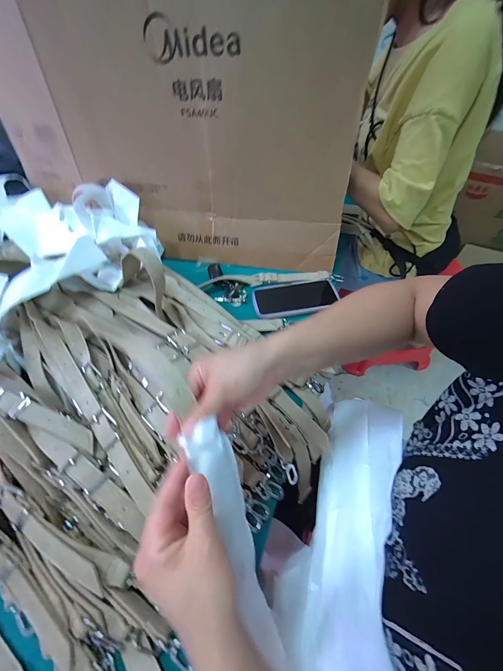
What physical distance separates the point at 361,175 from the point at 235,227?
0.904 ft

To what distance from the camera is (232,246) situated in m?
0.650

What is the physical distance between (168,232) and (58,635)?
0.663m

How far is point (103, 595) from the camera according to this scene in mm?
286

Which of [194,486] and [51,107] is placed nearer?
[194,486]

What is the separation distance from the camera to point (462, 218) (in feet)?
3.765

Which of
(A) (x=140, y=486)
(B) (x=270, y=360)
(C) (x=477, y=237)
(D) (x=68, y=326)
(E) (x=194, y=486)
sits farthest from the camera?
(C) (x=477, y=237)

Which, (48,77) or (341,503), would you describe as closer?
(341,503)

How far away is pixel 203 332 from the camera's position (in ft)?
1.595

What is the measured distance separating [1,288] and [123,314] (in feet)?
0.691

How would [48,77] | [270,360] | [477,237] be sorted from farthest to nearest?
[477,237]
[48,77]
[270,360]

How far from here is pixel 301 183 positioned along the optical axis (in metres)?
0.596

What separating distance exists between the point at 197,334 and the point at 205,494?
0.991ft

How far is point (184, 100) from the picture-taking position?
0.519 metres

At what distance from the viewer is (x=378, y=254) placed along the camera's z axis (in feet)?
2.708

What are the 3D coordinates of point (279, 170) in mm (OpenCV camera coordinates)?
(58, -351, 596)

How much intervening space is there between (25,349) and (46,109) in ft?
1.671

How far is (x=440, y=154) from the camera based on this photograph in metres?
0.506

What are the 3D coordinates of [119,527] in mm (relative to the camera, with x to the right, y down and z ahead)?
(-155, 224, 327)

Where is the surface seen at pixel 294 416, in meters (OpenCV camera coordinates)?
(0.063, 0.120, 0.415)

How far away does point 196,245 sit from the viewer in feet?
2.199

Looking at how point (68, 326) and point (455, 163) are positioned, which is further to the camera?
point (455, 163)

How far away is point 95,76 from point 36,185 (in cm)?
33.8
